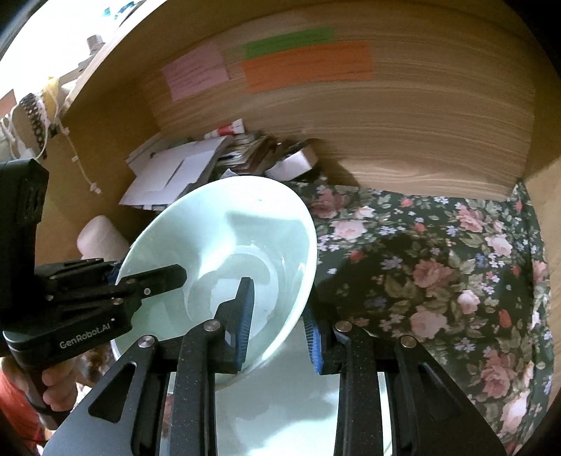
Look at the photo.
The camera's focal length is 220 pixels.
<question>what is distance of point <192, 319> to the camera
A) 7.3 cm
B) 20.6 cm
C) 10.3 cm
D) 14.6 cm</question>
<answer>D</answer>
<question>Identify whichever of point <381, 119> and point <209, 243> lies farther from the camera.
A) point <381, 119>
B) point <209, 243></question>
<answer>A</answer>
<question>Which of point <262, 255> and point <342, 226> is at the front, depth-wise?
A) point <262, 255>
B) point <342, 226></question>
<answer>A</answer>
<question>From the camera, how far is point <126, 88>?
A) 56.4 cm
B) 17.0 cm
C) 102.8 cm
D) 31.0 cm</question>
<answer>D</answer>
<question>camera to point <161, 215> distance pls
A) 16.0 cm
B) 28.8 cm</question>
<answer>A</answer>
